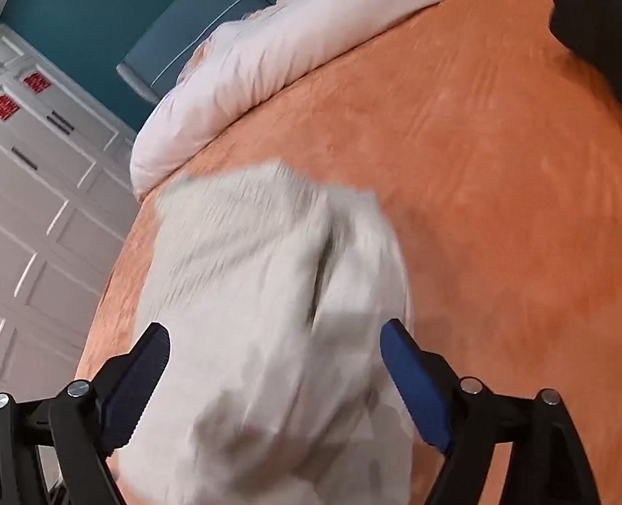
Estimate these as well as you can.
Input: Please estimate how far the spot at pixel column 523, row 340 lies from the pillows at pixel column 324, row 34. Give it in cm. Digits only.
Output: 80.5
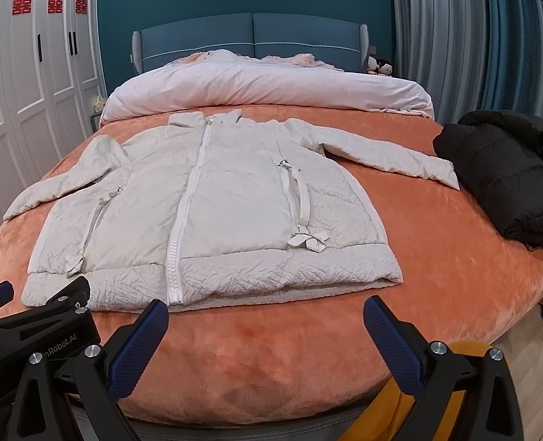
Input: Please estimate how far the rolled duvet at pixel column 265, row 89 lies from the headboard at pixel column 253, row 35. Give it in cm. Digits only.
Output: 104.1
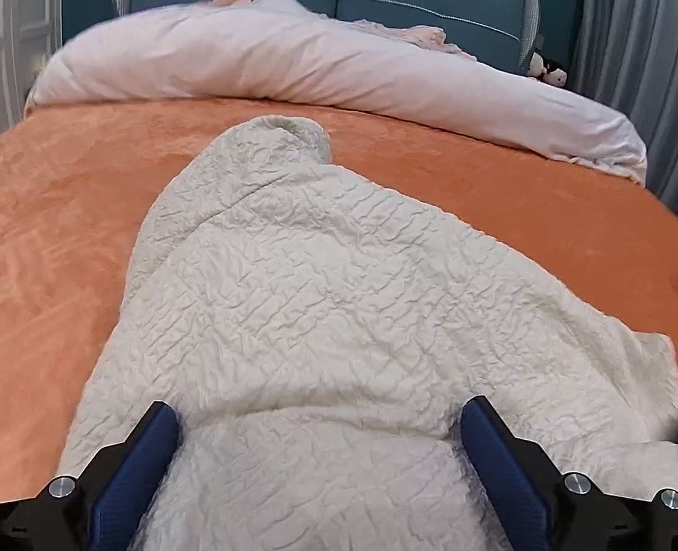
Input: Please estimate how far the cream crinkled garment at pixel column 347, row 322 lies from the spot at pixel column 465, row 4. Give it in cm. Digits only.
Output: 182.1
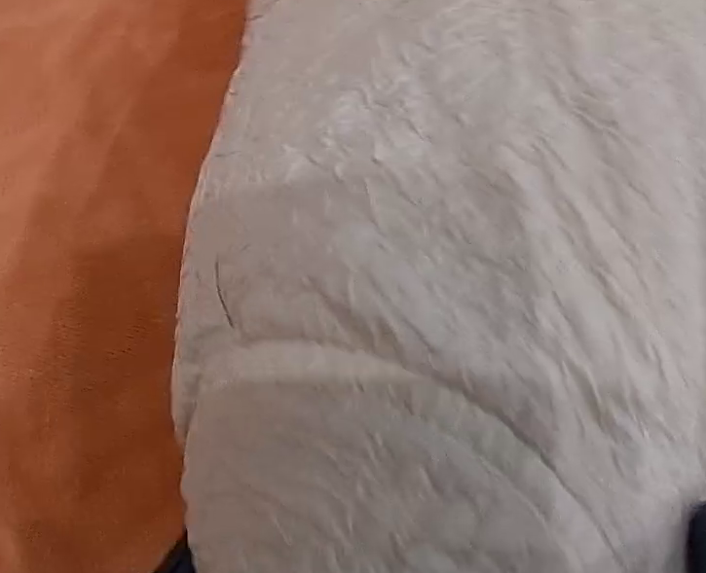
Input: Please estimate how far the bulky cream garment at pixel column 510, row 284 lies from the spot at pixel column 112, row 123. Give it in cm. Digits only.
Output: 15.3
